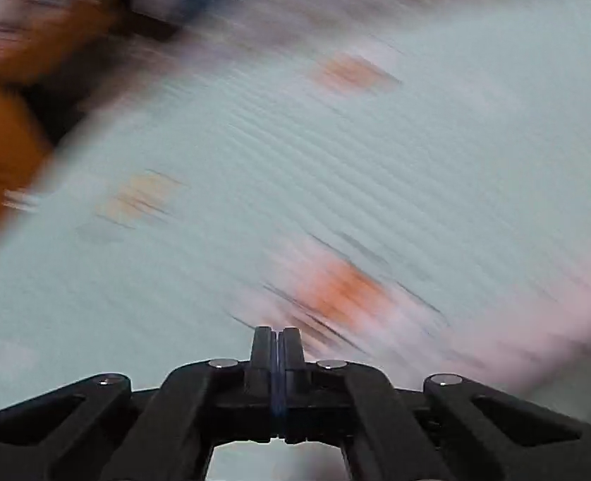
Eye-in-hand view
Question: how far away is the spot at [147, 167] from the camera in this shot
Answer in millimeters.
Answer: 713 mm

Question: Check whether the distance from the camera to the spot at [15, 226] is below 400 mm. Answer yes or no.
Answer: no

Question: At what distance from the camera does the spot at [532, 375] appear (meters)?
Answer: 0.259 m

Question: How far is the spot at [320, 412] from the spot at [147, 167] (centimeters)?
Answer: 66.8 cm

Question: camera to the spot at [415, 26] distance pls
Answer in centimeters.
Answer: 73.0 cm

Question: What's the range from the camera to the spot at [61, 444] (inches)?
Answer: 2.8 in

